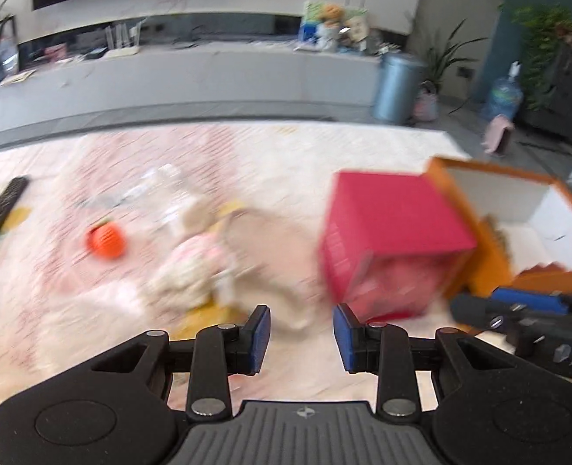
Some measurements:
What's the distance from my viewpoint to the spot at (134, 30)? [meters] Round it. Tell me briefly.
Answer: Roughly 1.4m from the viewpoint.
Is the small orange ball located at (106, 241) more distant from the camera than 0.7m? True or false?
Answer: False
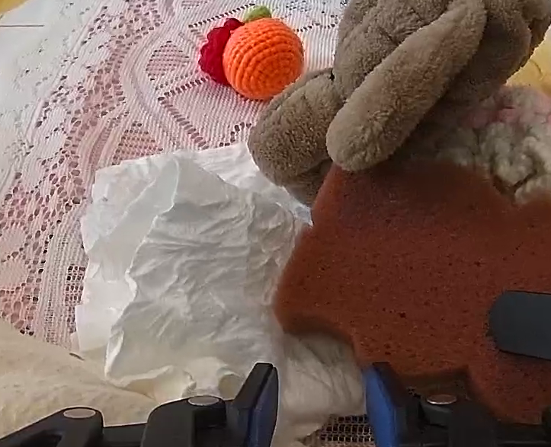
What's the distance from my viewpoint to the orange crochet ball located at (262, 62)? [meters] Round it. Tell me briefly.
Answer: Roughly 0.3m from the viewpoint.
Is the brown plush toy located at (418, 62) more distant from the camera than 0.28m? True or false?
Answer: False
